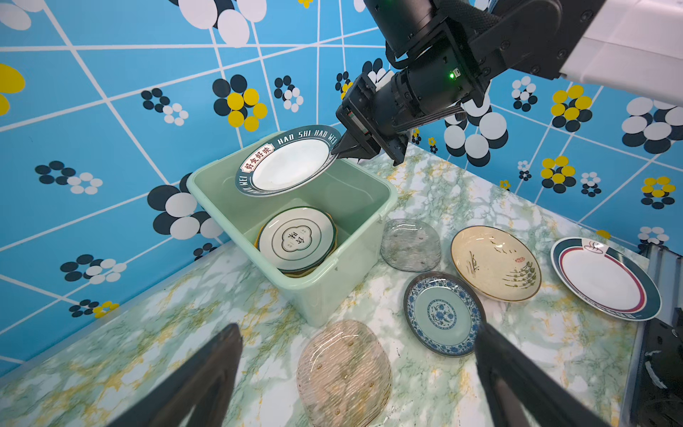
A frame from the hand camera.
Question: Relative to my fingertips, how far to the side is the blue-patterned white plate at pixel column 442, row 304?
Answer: 0.176 m right

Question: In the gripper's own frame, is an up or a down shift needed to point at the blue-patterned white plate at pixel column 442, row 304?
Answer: down

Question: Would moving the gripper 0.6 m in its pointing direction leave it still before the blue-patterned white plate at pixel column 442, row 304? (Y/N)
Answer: N

